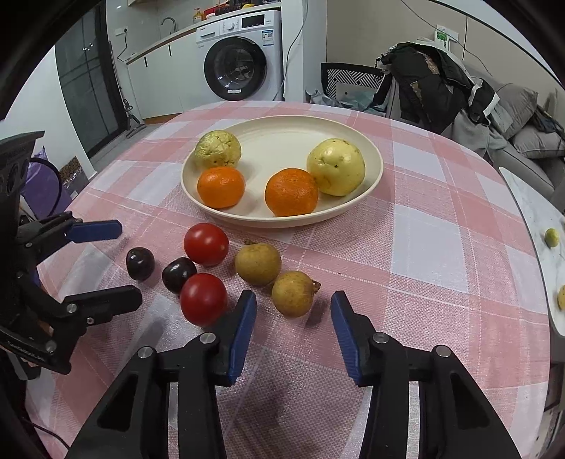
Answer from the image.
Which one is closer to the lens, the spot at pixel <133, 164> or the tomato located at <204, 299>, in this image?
the tomato located at <204, 299>
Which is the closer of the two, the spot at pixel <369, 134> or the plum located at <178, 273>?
the plum located at <178, 273>
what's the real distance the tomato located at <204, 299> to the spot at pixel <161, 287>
2.2 inches
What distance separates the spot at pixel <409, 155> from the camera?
9.3 inches
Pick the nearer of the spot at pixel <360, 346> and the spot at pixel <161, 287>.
the spot at pixel <360, 346>
